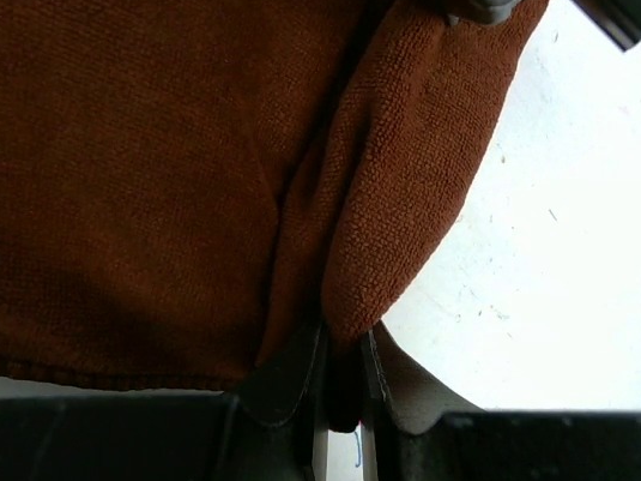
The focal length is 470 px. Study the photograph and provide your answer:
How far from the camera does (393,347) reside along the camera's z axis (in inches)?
4.24

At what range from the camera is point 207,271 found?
135 mm

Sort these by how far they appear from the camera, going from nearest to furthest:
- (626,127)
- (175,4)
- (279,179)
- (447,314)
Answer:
(175,4) → (279,179) → (447,314) → (626,127)

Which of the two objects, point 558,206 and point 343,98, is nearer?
point 343,98

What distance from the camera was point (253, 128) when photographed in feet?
0.450

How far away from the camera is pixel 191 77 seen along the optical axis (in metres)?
0.126

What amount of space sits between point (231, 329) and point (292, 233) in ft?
0.110

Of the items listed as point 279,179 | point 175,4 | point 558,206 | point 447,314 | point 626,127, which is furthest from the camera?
point 626,127

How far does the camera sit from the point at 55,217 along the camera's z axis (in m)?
0.115

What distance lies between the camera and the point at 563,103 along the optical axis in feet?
0.729

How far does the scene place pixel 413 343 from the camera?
18.6 centimetres

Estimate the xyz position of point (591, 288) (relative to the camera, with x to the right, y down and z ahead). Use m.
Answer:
(0.151, 0.027, 0.253)

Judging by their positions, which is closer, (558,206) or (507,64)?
(507,64)

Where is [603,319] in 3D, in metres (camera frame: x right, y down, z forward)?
(0.166, 0.046, 0.264)

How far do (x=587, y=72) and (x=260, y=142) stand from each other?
7.29 inches

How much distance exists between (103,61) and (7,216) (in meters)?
0.042

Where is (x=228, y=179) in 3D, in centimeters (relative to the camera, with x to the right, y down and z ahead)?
(-2.6, -1.7, 13.5)

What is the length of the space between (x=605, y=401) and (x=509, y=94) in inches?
8.01

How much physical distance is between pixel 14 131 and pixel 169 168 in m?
0.034

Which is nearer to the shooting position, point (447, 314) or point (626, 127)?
point (447, 314)

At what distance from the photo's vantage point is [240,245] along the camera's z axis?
13.9cm

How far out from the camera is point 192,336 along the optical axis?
0.438 ft

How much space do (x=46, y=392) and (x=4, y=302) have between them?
26mm
